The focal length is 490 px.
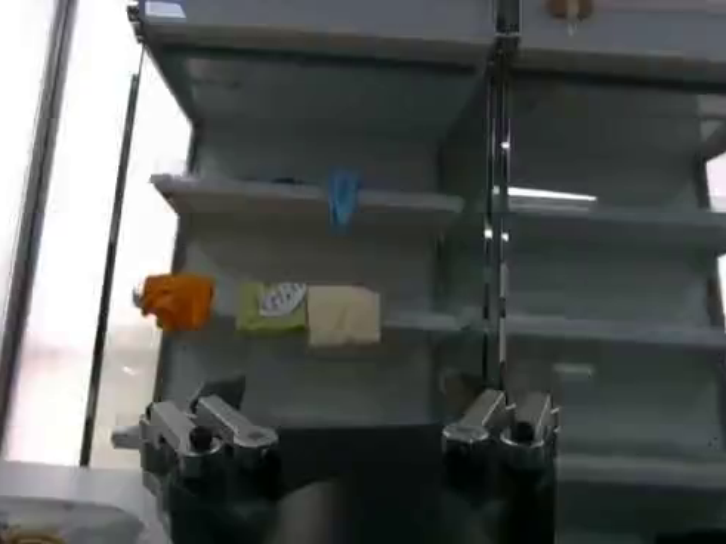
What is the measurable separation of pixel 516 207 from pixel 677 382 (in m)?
0.92

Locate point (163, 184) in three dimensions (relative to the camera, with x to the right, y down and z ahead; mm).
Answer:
(-571, -250, 1369)

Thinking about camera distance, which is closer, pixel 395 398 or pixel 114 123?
pixel 395 398

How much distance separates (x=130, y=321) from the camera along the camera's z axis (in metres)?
1.81

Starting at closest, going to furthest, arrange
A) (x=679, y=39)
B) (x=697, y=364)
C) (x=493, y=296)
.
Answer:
(x=493, y=296), (x=679, y=39), (x=697, y=364)

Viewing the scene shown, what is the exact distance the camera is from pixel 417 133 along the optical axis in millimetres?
1759

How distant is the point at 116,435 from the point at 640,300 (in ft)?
5.62

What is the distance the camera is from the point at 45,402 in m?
1.78

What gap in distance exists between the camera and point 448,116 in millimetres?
1636

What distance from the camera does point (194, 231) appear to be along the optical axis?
5.586 ft

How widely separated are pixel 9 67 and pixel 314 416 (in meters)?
1.95

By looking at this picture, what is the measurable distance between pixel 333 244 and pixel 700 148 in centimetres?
123.9

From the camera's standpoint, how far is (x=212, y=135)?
1793mm

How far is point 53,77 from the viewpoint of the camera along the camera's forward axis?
1978mm

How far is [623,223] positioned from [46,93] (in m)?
2.24

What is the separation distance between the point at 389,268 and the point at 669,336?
84.8 centimetres

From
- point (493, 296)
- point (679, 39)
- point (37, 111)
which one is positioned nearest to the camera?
point (493, 296)

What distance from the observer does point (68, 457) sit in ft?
5.71

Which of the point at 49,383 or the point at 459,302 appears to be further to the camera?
the point at 49,383

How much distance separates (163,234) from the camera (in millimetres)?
1869

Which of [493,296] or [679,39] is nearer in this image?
[493,296]

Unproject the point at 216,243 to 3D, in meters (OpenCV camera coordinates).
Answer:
(-0.517, -0.101, 1.701)

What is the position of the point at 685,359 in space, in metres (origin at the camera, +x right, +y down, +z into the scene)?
(1.084, 0.298, 1.699)
